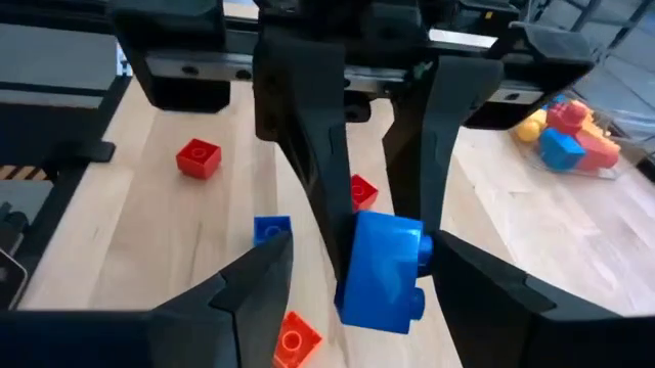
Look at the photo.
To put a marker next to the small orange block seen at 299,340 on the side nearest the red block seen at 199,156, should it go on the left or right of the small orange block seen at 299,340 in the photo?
Left.
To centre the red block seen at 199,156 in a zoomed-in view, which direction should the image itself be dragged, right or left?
Right.
